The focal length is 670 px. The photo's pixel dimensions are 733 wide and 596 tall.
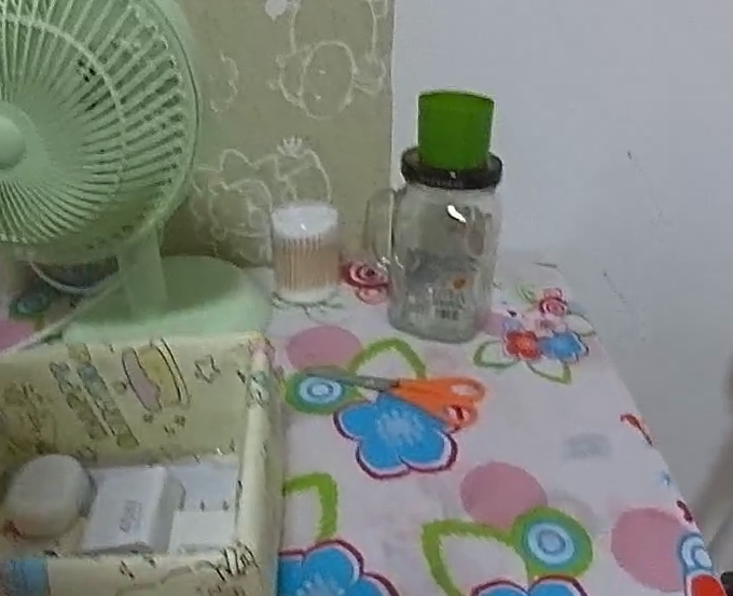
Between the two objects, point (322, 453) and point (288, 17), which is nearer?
point (322, 453)

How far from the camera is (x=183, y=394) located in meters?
0.358

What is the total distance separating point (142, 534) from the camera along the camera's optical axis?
0.994ft

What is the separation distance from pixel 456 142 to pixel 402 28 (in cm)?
15.7

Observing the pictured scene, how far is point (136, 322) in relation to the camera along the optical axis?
1.648 ft

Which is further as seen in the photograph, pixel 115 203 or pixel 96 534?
pixel 115 203

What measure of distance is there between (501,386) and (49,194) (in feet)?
1.077

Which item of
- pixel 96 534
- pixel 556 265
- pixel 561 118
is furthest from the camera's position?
pixel 556 265

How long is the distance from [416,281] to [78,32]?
0.292 metres

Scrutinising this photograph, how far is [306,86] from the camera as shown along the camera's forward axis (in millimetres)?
551

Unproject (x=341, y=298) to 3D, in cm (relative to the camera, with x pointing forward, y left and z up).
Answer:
(57.2, 2.2, 0.0)

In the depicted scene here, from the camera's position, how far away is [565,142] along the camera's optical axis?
0.595 m

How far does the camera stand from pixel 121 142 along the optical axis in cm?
33.8

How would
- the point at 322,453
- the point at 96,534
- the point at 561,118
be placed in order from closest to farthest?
the point at 96,534, the point at 322,453, the point at 561,118

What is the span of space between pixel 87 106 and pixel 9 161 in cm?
5.9

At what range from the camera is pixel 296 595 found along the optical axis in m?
0.316

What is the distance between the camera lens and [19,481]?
0.336 meters

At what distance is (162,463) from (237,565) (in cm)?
16.8

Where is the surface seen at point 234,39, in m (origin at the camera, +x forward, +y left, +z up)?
(0.524, 0.106, 0.223)

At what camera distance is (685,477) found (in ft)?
2.781

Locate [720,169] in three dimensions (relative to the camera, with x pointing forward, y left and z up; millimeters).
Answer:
(612, -358, 153)

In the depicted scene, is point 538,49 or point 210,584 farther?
point 538,49

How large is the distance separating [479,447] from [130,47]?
315 millimetres
